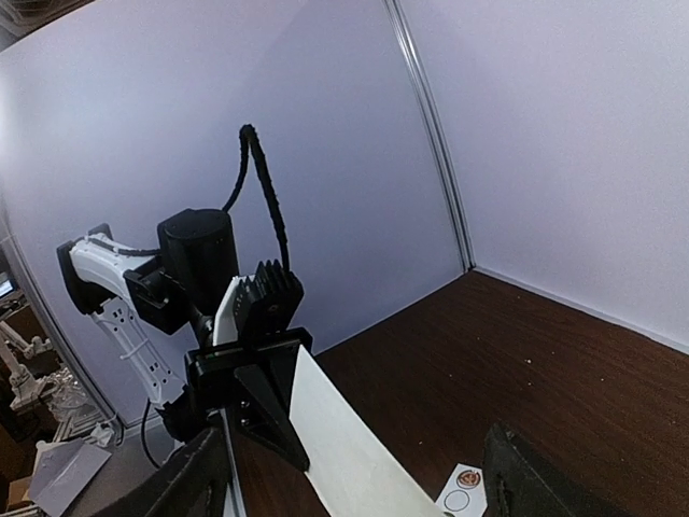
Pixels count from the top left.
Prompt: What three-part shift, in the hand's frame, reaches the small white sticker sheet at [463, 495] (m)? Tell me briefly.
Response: Approximately 0.144 m right, 0.350 m down and 0.167 m forward.

